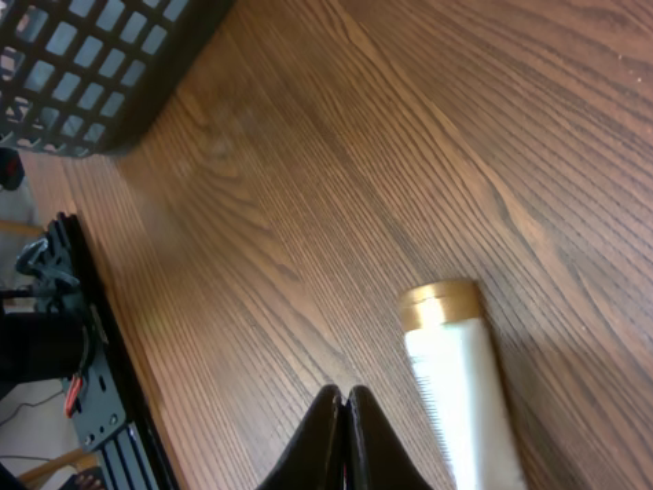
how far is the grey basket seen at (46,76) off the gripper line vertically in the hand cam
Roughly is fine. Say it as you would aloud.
up by forty-seven millimetres
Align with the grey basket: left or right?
left
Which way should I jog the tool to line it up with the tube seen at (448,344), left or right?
right
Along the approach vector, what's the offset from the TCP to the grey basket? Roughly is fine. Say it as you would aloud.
three hundred thirteen millimetres
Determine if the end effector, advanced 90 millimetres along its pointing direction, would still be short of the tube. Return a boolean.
true
